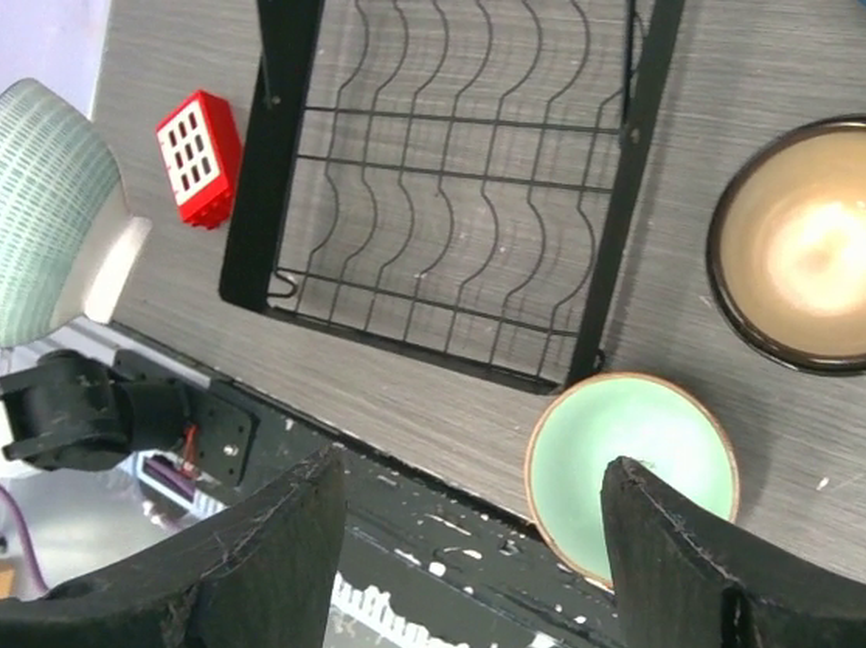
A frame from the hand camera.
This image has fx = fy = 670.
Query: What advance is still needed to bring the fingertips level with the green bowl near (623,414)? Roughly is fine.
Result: 15 centimetres.
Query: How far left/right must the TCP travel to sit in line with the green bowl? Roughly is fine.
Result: Right 8 centimetres.
